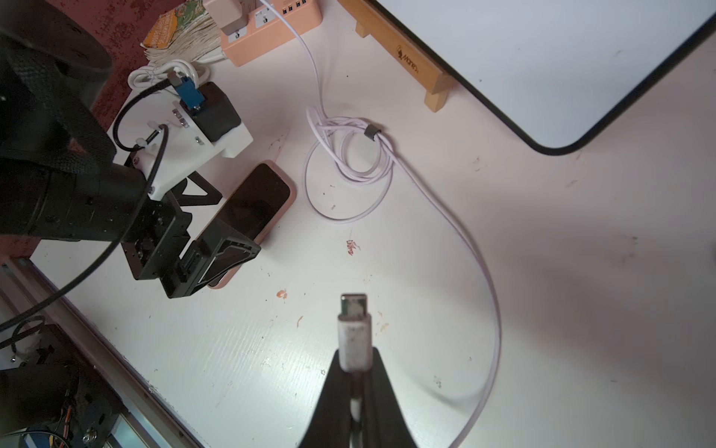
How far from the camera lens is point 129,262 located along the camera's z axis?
207 millimetres

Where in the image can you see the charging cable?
(340, 126)

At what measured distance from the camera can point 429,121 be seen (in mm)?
286

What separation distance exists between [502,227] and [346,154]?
0.602 ft

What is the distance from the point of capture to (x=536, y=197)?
0.233 m

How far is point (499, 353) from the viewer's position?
20.9 cm

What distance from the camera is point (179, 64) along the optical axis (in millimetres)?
398

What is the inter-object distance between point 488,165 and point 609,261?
0.121m

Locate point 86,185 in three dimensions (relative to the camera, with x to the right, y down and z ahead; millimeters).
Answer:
(-178, -21, 167)

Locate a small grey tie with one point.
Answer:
(371,131)

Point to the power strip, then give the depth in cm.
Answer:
[271,47], 39.7 cm

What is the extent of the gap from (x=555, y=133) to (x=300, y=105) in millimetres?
291

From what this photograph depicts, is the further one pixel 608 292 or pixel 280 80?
pixel 280 80

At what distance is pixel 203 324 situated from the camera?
299mm

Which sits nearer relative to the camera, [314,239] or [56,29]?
[56,29]

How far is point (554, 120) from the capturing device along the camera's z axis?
0.175 metres

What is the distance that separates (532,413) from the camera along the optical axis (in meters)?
0.193

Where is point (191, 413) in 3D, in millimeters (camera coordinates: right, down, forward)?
(-176, 197, 274)

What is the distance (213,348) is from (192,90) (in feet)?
0.824

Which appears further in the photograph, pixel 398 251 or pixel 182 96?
pixel 398 251
